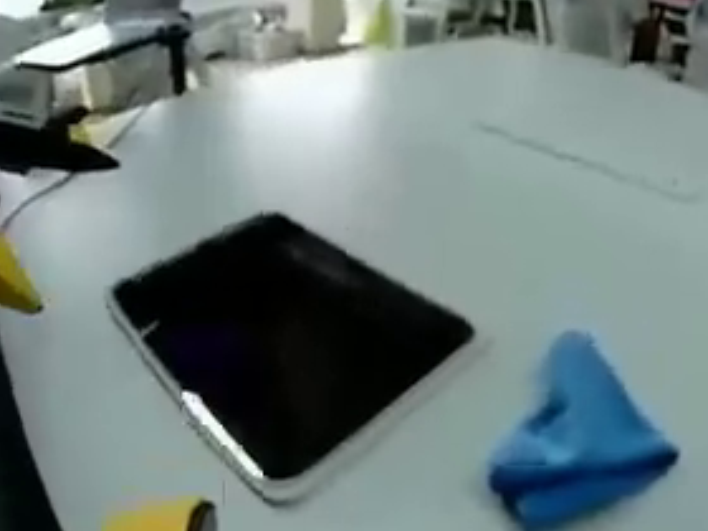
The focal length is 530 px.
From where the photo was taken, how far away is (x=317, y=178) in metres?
0.521

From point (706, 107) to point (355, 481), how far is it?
0.905 m

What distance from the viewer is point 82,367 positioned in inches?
12.36

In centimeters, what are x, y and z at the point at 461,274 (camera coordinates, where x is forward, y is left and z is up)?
(37.4, -7.6, -0.6)

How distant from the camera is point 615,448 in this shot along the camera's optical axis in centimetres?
21.1

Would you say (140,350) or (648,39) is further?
(648,39)

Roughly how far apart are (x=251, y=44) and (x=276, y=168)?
4628mm

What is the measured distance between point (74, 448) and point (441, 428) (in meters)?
0.207

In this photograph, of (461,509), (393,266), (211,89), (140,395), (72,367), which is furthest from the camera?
(211,89)

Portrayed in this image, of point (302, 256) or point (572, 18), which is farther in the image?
point (572, 18)

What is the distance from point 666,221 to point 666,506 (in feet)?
1.017

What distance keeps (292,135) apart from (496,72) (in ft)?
1.543

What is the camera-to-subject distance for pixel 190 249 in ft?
1.367

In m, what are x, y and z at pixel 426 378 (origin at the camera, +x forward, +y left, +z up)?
(0.286, -0.038, -0.062)

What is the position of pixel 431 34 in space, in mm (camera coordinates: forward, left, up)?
(3578, -485, 1672)

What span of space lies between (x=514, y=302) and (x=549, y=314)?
0.026m

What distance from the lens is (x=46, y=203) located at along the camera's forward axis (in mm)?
531

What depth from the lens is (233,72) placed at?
4312 mm

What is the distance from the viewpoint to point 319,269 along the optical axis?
14.97 inches

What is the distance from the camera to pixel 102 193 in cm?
53.4

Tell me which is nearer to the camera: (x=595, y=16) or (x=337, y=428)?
(x=337, y=428)

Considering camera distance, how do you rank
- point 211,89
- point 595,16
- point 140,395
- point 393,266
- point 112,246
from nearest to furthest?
1. point 140,395
2. point 393,266
3. point 112,246
4. point 211,89
5. point 595,16

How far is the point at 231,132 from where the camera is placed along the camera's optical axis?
0.655 meters
